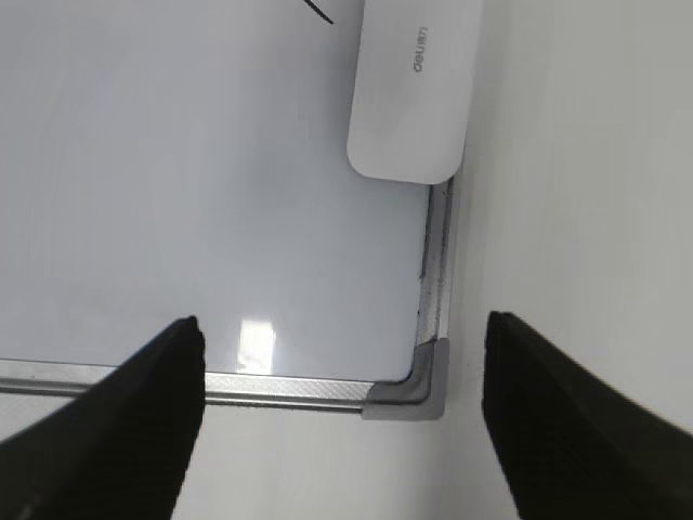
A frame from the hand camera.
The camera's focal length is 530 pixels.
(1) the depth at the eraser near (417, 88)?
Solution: It's about 11 inches away.
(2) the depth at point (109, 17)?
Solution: It's about 12 inches away.
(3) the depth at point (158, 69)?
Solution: It's about 12 inches away.
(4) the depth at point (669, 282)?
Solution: It's about 13 inches away.
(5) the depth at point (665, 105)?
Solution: It's about 12 inches away.
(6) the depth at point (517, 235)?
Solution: It's about 12 inches away.
